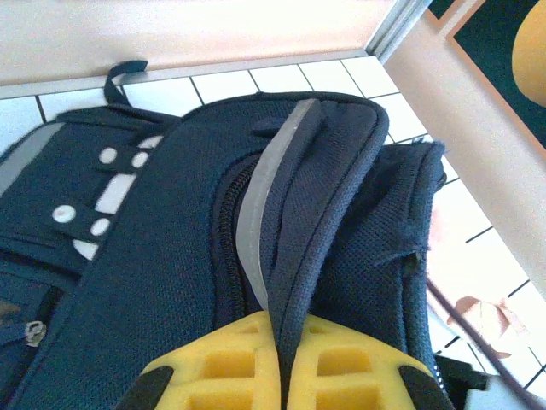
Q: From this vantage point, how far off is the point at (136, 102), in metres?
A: 0.46 metres
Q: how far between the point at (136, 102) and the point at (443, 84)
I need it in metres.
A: 0.55 metres
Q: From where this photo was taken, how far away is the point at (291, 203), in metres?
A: 0.09 metres
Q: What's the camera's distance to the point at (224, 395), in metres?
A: 0.06 metres
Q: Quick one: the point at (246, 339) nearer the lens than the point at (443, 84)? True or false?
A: True
